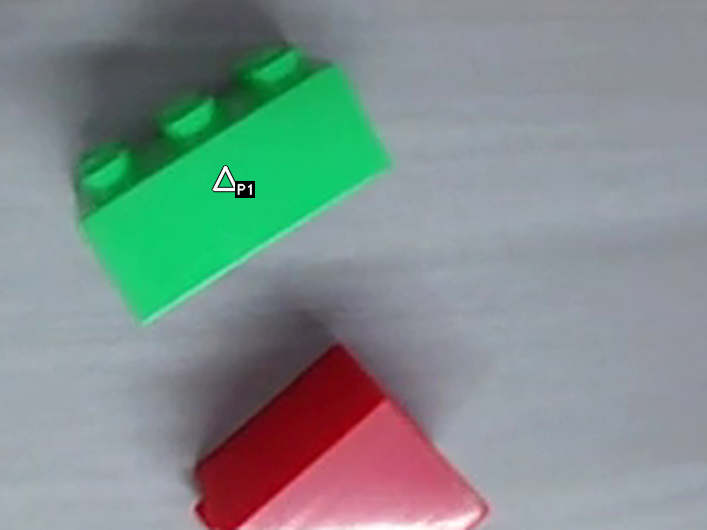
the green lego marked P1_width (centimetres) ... 2.7
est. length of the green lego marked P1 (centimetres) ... 4.8
